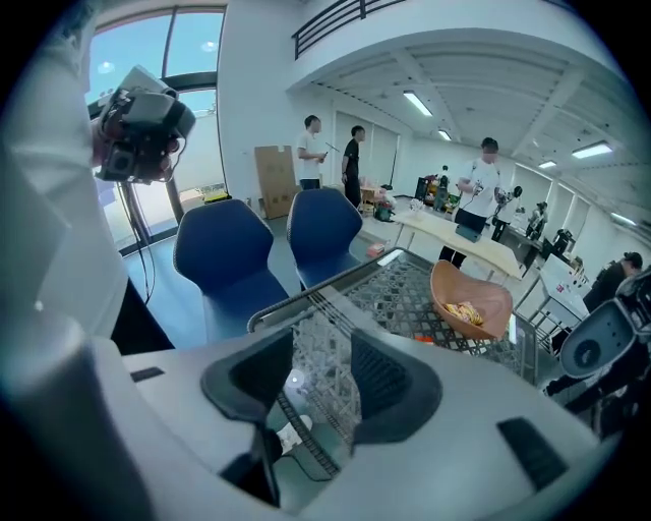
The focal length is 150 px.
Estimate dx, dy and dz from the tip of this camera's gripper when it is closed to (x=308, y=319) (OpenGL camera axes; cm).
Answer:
(-3.0, -9.2, -23.4)

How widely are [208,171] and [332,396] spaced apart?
3381mm

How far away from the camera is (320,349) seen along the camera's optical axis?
0.282 meters

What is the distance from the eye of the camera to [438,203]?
14.136ft

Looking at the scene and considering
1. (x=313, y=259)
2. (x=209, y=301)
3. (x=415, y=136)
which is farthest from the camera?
(x=415, y=136)

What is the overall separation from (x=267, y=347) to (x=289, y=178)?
3080mm

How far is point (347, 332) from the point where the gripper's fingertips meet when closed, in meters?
0.246

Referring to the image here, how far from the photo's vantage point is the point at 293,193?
285.9cm

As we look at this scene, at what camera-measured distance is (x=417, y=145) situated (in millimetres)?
4495

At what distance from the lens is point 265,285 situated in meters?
0.725

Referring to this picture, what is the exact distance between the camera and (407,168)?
16.892 ft

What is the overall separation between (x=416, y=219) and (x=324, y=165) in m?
2.658

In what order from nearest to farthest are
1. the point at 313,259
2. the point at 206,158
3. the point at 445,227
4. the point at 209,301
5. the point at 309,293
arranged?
the point at 309,293 < the point at 209,301 < the point at 313,259 < the point at 445,227 < the point at 206,158

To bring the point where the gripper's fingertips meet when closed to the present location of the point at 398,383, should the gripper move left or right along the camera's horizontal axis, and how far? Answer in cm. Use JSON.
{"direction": "right", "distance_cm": 3.9}

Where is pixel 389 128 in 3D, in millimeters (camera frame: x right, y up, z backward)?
(2050, 4072, -3841)

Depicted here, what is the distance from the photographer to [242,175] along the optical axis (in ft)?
7.751

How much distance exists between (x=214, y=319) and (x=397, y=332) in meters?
0.680

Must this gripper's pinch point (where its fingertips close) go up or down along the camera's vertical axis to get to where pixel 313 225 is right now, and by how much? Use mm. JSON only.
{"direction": "up", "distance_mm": 210}

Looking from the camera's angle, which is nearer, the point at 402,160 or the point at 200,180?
the point at 200,180

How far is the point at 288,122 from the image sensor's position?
231.9 cm

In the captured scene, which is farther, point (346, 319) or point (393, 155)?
point (393, 155)

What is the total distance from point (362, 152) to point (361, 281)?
4.763 m

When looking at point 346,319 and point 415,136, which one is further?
point 415,136

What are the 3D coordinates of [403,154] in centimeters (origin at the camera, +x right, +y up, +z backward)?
(298.1, 388.4, -481.9)

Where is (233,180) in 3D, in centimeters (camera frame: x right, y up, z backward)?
(-161.6, 134.6, -232.8)

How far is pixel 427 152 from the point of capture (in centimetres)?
434.3

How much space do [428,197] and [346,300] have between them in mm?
6168
